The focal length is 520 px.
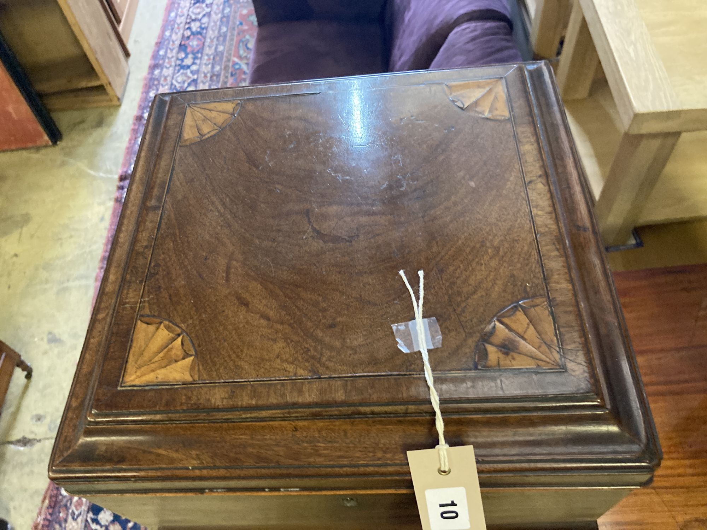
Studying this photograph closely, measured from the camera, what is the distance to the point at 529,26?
4.70 feet

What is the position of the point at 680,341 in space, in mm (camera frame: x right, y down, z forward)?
(515, 121, 822)

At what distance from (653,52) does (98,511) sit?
150 cm

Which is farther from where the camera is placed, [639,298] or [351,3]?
[351,3]

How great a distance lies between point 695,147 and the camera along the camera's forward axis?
116cm

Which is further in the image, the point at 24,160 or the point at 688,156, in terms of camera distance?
the point at 24,160

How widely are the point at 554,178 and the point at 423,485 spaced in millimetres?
419

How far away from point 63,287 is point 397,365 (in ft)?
4.73

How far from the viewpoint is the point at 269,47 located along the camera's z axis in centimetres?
148

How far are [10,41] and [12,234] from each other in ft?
2.46

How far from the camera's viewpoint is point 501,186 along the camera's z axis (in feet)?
2.26

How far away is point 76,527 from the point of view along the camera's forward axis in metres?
1.25

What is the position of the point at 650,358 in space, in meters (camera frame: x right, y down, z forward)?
(0.46, 0.15, 0.82)

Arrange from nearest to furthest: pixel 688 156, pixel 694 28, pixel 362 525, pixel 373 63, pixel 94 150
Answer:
pixel 362 525 → pixel 694 28 → pixel 688 156 → pixel 373 63 → pixel 94 150

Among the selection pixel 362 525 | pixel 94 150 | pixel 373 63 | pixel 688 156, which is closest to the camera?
pixel 362 525

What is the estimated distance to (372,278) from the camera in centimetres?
63

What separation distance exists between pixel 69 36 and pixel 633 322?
2.08 m

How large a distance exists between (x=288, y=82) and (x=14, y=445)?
3.98 ft

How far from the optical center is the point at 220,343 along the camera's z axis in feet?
1.97

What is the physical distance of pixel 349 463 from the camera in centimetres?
53

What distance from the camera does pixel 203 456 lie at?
0.55 m

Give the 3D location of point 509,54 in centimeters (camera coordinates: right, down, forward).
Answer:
(28, -38, 94)
